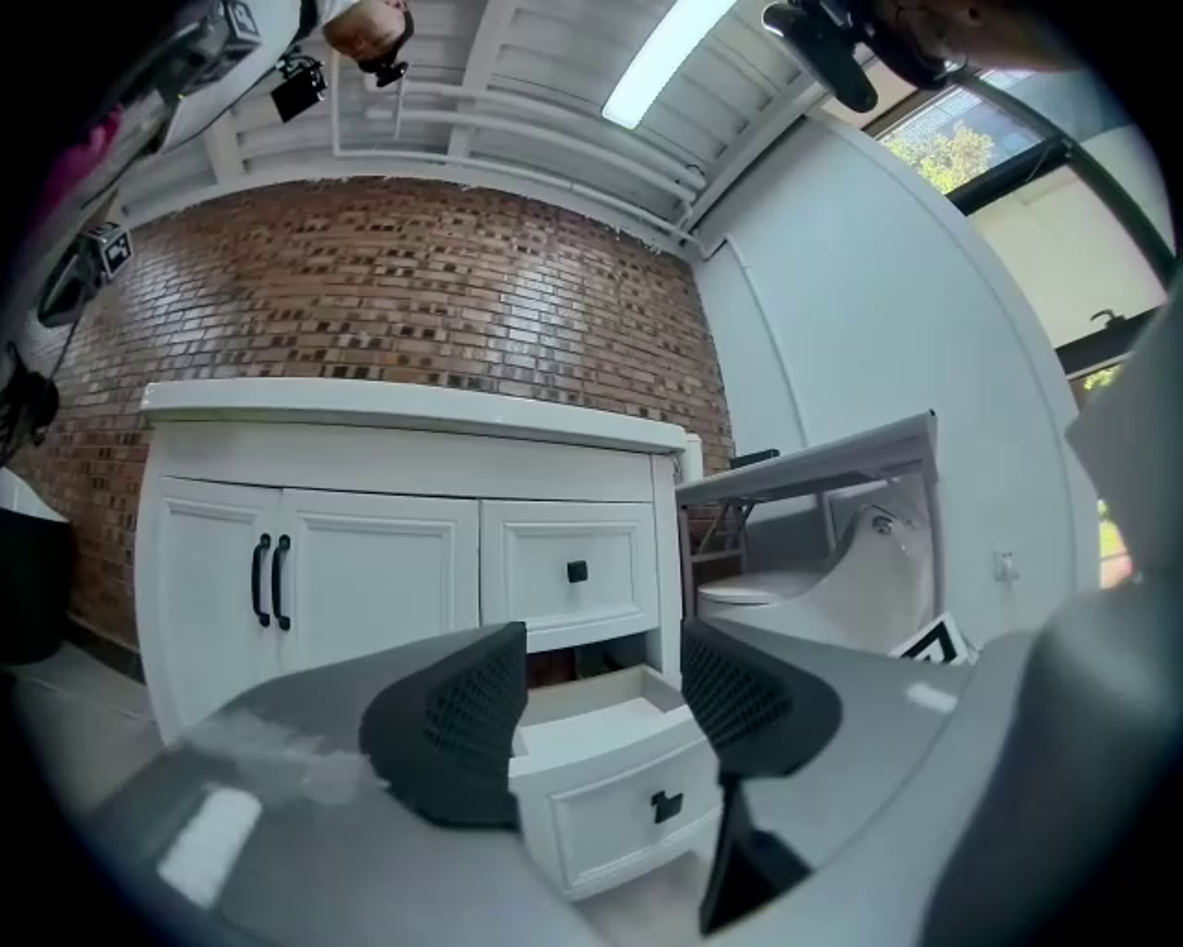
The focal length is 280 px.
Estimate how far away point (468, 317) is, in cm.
88.9
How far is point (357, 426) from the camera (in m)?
0.319
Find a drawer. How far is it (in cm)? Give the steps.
Position in the image: (573, 570)
Edge pixels: (570, 504), (570, 644)
Apparent span = 644 − 504 = 140 px
Actual span ≈ 21.2 cm
Depth = focal length × actual span / apparent span = 280 × 21.2 / 140 = 42.4 cm
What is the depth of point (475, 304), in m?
0.909
